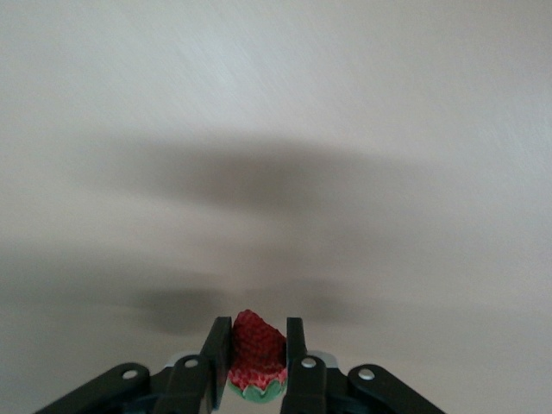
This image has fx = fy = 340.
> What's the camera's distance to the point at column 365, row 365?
approximately 4.4 in
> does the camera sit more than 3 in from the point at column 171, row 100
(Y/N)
Y
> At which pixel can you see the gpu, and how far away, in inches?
no gpu in view
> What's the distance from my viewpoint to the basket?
not visible
